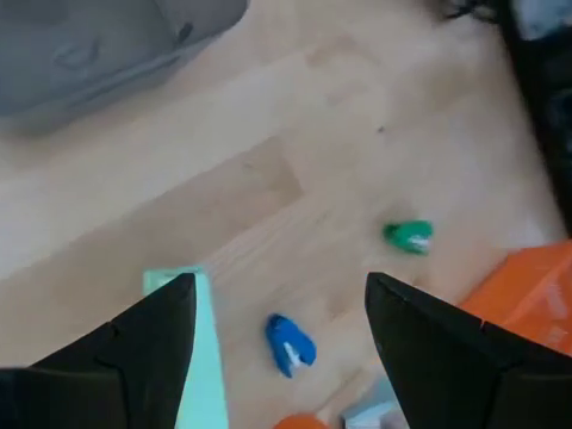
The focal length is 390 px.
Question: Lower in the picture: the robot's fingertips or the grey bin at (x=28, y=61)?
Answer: The robot's fingertips.

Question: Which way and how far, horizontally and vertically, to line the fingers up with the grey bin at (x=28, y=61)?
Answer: 126 mm to the left, 64 mm up.

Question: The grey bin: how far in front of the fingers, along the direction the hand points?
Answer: Roughly 124 mm.

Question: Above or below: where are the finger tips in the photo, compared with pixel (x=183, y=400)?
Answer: Above.

